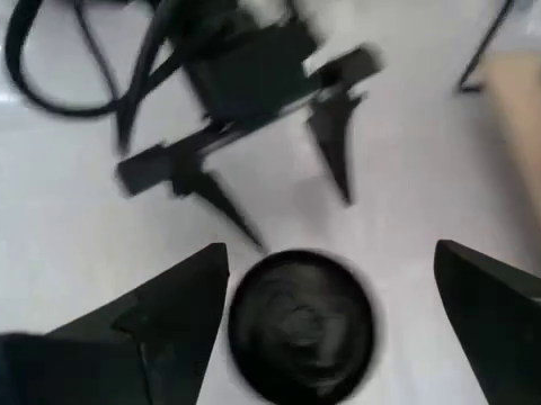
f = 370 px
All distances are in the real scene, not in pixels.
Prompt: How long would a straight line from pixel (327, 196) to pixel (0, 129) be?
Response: 30.7cm.

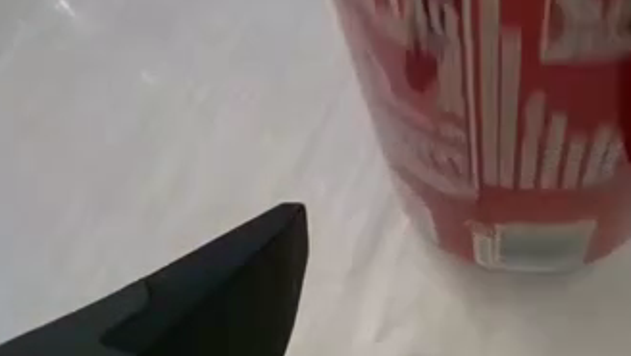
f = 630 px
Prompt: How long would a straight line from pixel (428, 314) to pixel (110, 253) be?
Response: 9.4cm.

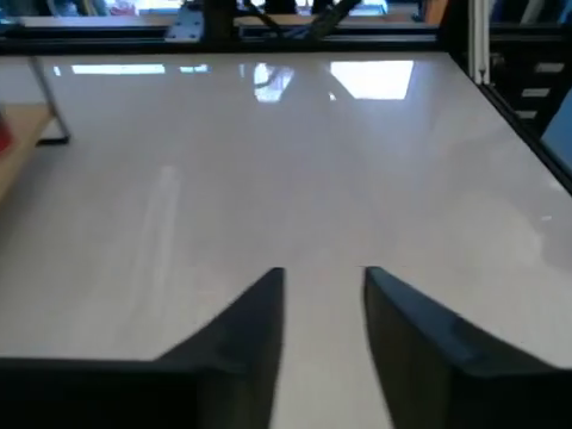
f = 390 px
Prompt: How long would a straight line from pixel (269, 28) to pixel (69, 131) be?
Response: 34.4cm.

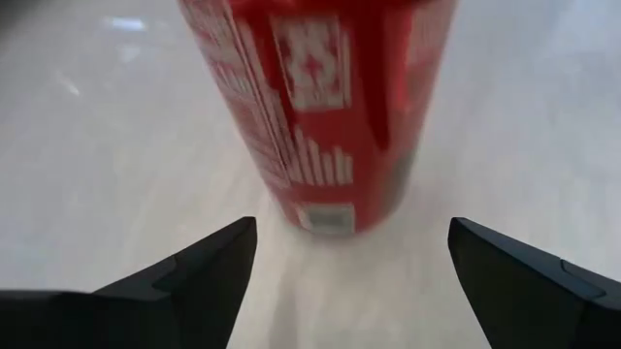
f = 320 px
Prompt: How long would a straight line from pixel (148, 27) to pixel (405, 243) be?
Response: 23.6cm.

